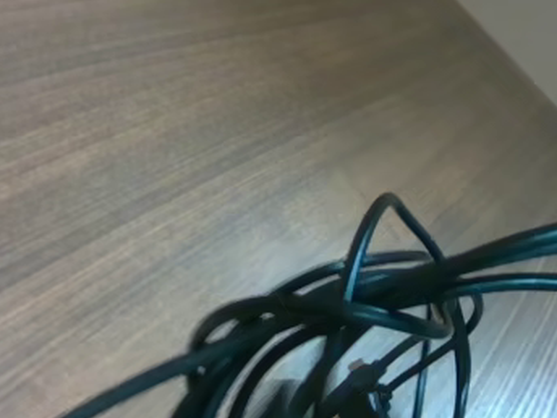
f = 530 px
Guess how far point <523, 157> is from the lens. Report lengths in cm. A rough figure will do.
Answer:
66 centimeters from the camera.
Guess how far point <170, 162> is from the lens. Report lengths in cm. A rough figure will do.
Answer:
42 centimeters from the camera.
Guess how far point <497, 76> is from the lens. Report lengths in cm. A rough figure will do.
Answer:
75 centimeters from the camera.
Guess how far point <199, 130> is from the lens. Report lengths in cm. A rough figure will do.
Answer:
45 centimeters from the camera.
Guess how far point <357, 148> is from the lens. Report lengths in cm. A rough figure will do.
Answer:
53 centimeters from the camera.
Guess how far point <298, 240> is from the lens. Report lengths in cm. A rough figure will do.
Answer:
43 centimeters from the camera.
